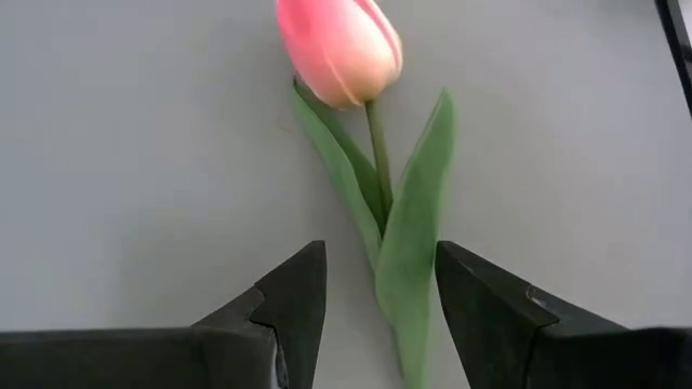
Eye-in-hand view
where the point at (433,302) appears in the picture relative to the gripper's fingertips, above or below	below
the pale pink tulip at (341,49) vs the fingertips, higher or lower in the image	higher
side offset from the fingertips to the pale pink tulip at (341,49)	left: 0.013 m
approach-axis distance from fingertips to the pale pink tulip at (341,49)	0.013 m
